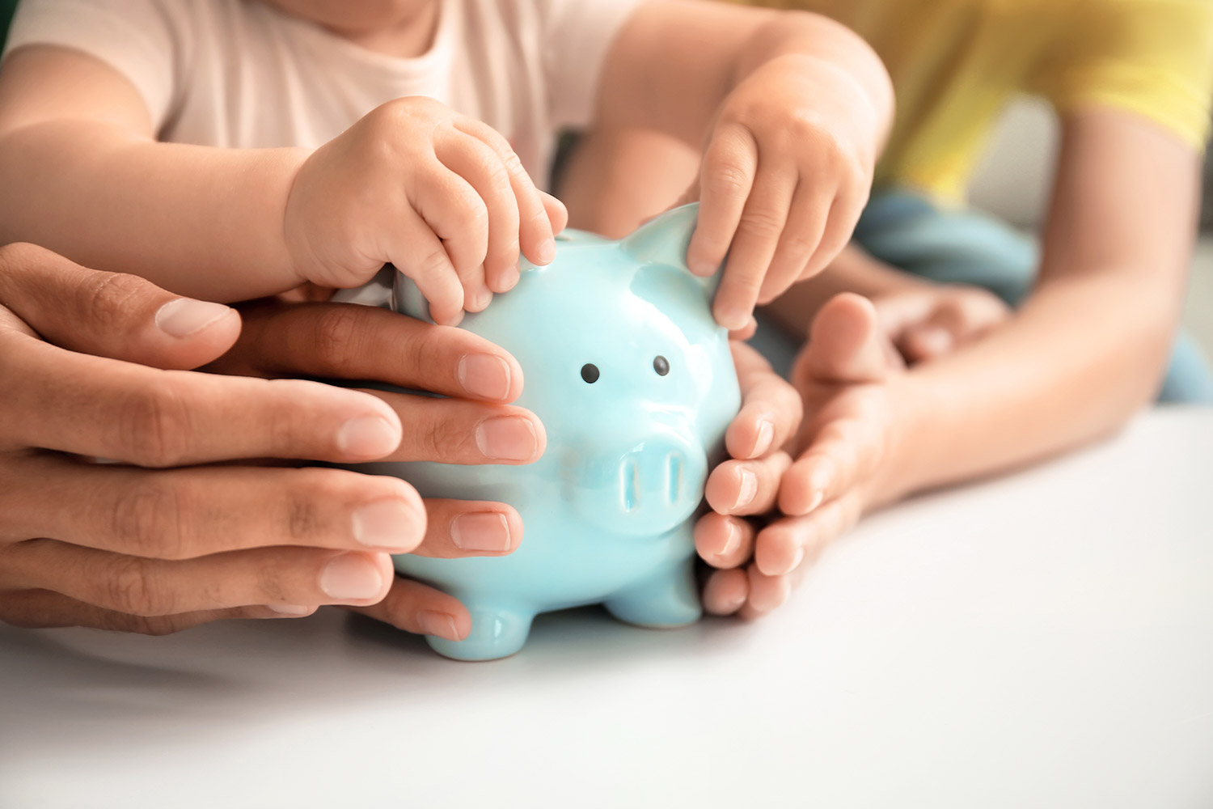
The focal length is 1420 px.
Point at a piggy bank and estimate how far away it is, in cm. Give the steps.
Location: (601, 438)
Opposite edges: (517, 649), (655, 220)
Apparent size = sqrt((655 - 517)^2 + (649 - 220)^2) = 451 px
Real size: about 13.5 cm
Depth = focal length * real size / apparent size = 1420 * 13.5 / 451 = 42.5 cm
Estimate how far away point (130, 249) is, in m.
0.434
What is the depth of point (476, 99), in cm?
56.3
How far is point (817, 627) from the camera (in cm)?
46.9
